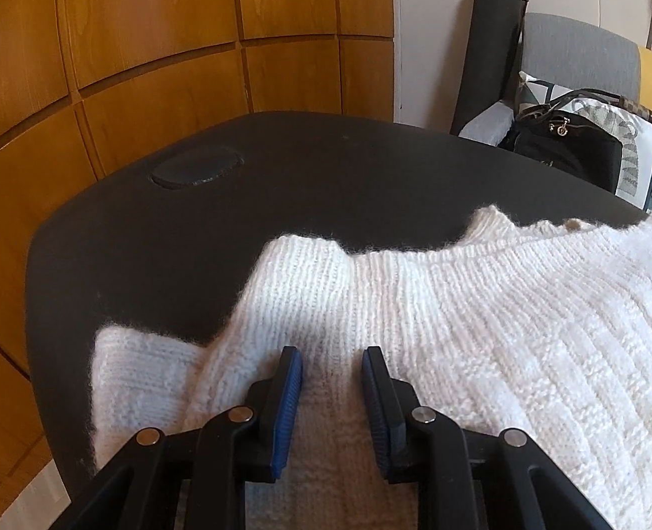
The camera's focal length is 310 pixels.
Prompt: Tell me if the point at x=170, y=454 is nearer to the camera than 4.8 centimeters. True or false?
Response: False

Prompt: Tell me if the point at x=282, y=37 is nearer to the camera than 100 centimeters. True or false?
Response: True

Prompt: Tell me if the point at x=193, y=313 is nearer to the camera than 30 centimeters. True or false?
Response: True

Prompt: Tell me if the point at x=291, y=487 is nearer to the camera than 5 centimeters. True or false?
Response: False

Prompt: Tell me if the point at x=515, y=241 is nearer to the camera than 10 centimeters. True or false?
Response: False

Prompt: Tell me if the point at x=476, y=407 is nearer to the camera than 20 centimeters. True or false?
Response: True

